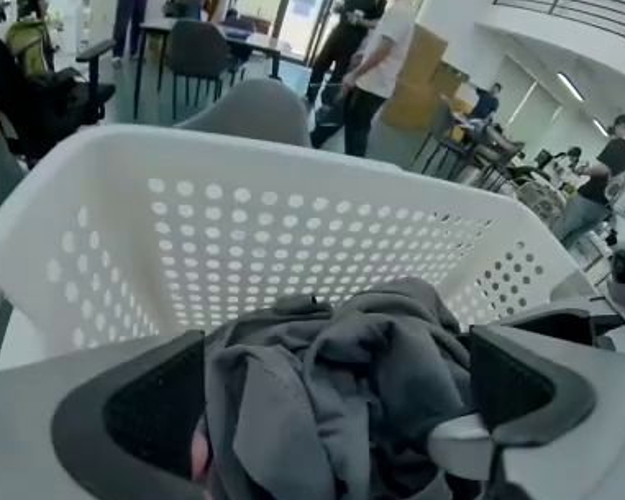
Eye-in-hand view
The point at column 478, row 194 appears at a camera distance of 18.2 cm.
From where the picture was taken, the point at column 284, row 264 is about 20.1 cm away.
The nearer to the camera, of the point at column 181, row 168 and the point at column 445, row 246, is the point at column 181, row 168.
